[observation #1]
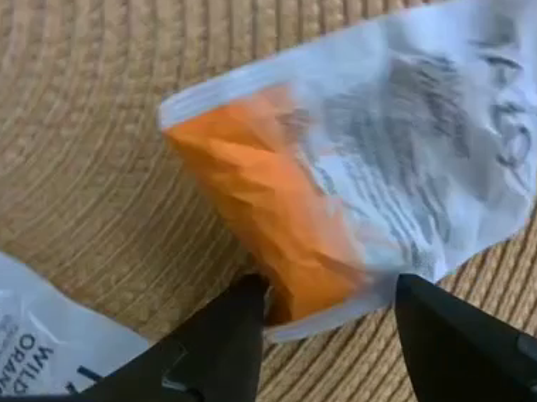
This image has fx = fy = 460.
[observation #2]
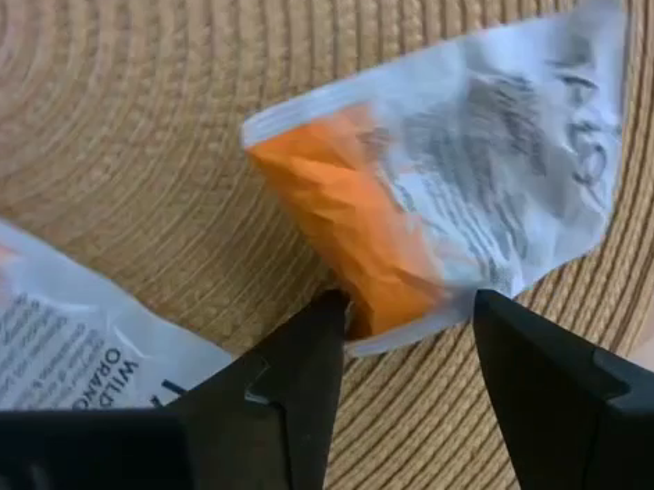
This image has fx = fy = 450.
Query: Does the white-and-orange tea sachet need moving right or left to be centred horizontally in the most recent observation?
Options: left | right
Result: left
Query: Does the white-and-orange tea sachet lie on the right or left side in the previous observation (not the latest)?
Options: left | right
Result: right
